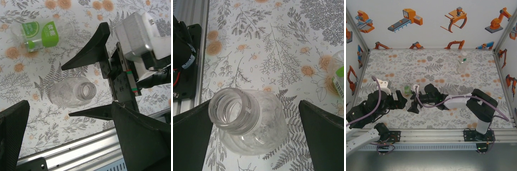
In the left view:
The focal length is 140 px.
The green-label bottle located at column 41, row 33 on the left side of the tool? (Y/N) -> Y
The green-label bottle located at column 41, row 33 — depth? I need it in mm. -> 307 millimeters
